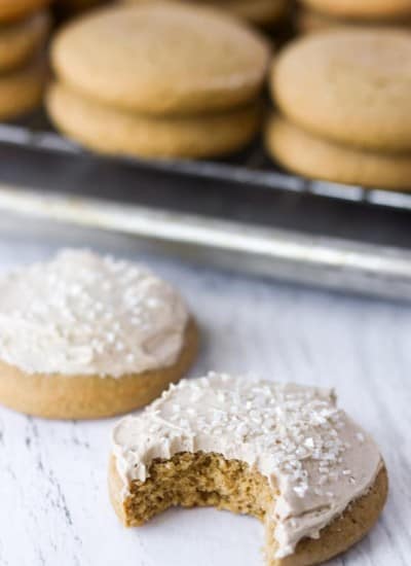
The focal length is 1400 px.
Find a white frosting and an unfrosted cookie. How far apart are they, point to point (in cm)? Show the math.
White frosting: at (261, 441), depth: about 35.1 cm
Unfrosted cookie: at (149, 128), depth: about 44.1 cm
Offset in the image plane: about 9.4 cm
Depth offset = 44.1 - 35.1 = 9.0 cm
Straight-line distance = sqrt(offset in the image plane^2 + depth offset^2) = sqrt(9.4^2 + 9.0^2) = 13.0 cm
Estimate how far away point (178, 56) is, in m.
0.44
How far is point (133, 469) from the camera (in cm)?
34.9
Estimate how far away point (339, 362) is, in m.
0.41
